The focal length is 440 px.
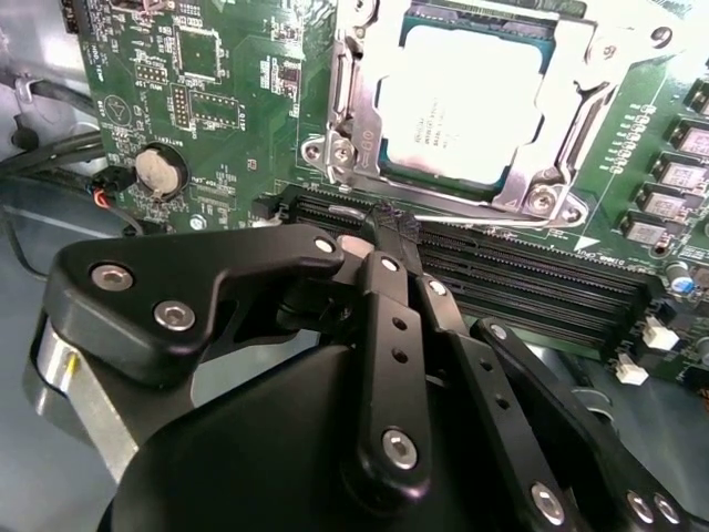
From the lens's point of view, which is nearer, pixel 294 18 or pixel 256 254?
pixel 256 254

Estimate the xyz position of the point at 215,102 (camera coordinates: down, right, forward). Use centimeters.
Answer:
(-6.0, -5.1, 16.3)

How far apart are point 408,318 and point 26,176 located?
23.5 centimetres

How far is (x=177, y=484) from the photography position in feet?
0.170

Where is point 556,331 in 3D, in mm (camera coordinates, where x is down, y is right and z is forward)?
(28, 83, 178)

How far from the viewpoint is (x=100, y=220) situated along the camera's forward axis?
0.219 metres

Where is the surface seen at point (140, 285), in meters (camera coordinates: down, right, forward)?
(0.004, -0.036, 0.073)

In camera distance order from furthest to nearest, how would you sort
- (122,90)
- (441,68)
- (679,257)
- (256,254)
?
(122,90), (679,257), (441,68), (256,254)

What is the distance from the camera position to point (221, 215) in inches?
7.65

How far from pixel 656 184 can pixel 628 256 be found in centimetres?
2.9

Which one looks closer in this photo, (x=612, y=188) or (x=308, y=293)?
(x=308, y=293)

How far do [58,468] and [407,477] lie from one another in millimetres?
131

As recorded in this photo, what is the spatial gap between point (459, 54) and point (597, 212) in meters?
0.071

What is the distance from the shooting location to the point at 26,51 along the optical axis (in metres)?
0.189

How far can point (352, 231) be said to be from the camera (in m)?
0.174

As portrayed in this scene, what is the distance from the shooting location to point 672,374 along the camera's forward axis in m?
0.178

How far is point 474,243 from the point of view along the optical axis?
16.6 cm

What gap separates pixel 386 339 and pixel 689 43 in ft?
0.374

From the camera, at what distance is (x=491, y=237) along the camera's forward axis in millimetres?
163

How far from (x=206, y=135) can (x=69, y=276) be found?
0.118 m

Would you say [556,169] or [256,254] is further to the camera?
[556,169]

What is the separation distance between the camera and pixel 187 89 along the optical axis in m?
0.163

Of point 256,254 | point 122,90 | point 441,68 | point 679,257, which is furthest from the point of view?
point 122,90
